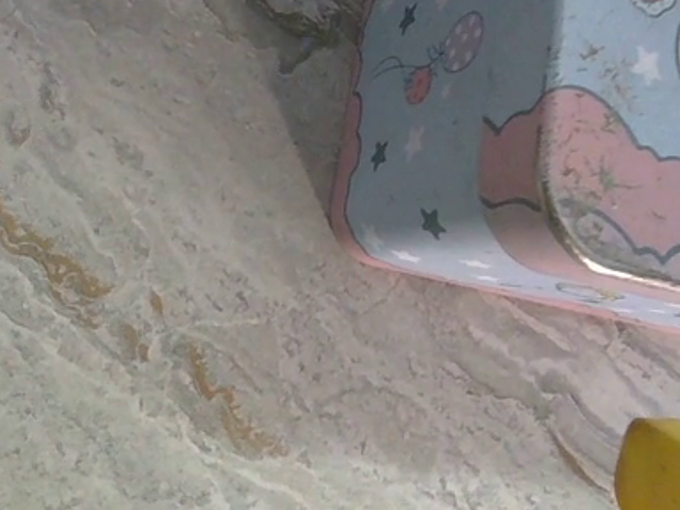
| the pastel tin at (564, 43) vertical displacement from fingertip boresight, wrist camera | 49 millimetres up |
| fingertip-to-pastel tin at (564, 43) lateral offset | 43 millimetres to the right |
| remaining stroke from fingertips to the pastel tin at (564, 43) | 31 millimetres |
